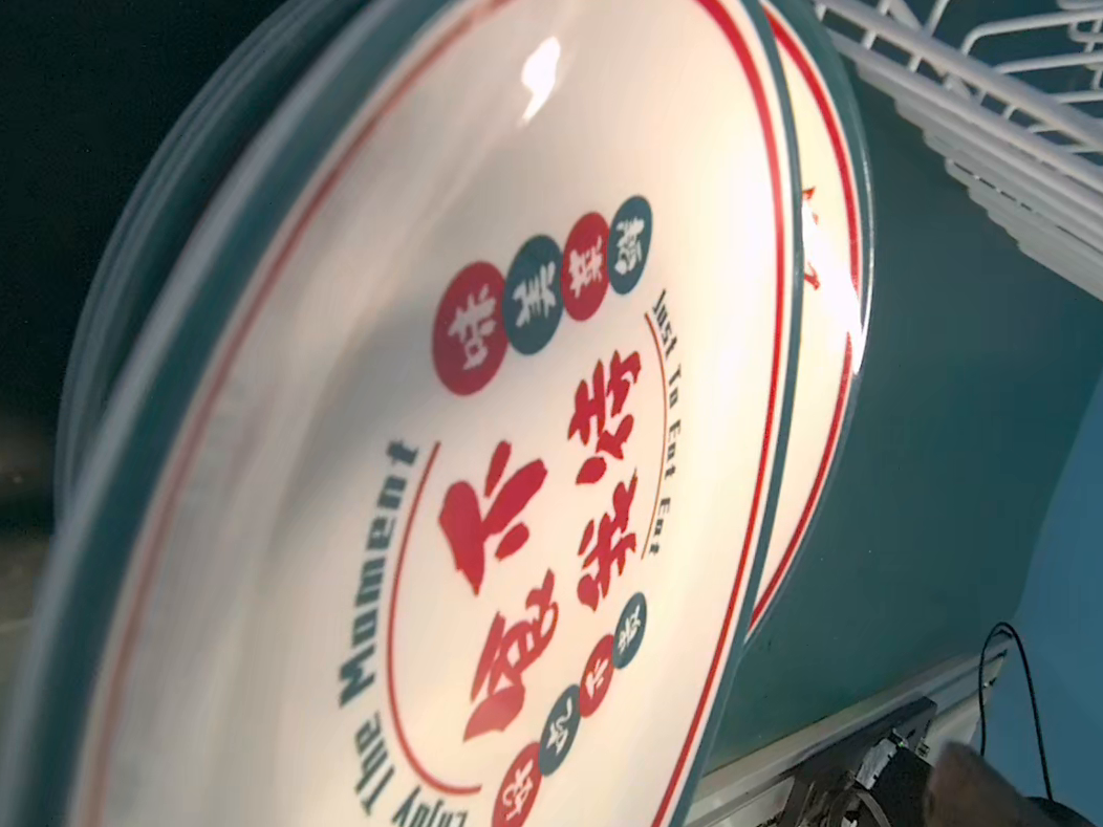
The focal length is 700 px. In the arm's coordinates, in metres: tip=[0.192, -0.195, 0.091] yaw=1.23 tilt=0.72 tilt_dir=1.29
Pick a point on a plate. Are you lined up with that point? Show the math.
Plate: at (412, 541)
Where the gripper would land, going straight down: (404, 576)
Offset right in the image ≈ 0.003 m
Offset up in the image ≈ 0.005 m
Image right, in the arm's axes = (cos(yaw), sin(yaw)) = (cos(1.23), sin(1.23)) = (0.334, 0.942)
Image up, in the arm's axes = (-sin(yaw), cos(yaw)) = (-0.942, 0.334)
Move = offset right · image right + offset up · image up = 0.003 · (0.334, 0.942) + 0.005 · (-0.942, 0.334) = (-0.004, 0.004) m
Goal = tip + move = (0.192, -0.195) + (-0.004, 0.004) = (0.188, -0.191) m
Length of the move = √((-0.004)² + 0.004²) = 0.006 m
Lined up (within 0.02 m)? 0.006 < 0.02, so yes
